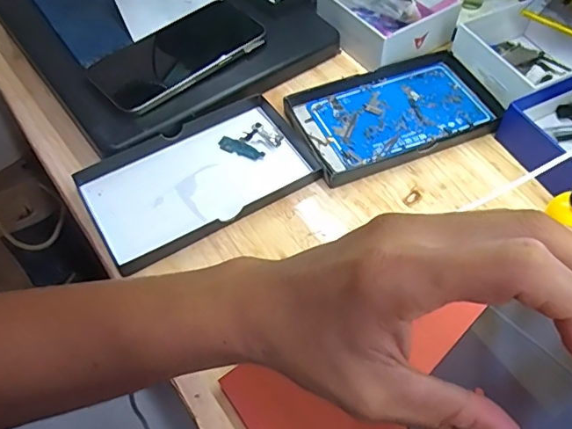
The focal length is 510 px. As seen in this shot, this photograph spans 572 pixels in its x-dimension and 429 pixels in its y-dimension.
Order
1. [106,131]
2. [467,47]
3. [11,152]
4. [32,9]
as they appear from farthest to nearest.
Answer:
[11,152]
[32,9]
[467,47]
[106,131]

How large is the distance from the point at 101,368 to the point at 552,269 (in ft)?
0.67

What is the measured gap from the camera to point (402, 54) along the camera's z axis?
48.7cm

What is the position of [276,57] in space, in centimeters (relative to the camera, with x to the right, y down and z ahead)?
(-0.9, -14.9, 48.4)

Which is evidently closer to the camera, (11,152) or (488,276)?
(488,276)

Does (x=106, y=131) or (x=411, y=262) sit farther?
(x=106, y=131)

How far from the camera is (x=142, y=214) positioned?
40.7 centimetres

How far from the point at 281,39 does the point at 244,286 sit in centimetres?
33.7

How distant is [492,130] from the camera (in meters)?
0.44

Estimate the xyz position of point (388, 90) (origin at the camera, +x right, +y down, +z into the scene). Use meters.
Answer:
(0.096, -0.115, 0.475)

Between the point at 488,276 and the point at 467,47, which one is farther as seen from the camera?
the point at 467,47

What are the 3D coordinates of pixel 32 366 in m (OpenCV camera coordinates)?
(-0.124, 0.075, 0.255)

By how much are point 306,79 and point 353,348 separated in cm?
36.3

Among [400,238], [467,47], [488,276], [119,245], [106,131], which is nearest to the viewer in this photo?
[488,276]

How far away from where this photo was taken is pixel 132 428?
1.08 metres

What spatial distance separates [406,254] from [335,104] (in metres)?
0.32

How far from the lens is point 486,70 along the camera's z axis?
0.47 meters

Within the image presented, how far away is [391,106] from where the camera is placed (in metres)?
0.46

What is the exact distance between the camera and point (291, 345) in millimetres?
199

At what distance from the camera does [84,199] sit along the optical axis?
1.377ft

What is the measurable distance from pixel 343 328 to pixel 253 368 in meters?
0.16

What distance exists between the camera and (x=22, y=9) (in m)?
0.54

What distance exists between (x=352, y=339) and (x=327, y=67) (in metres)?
0.38
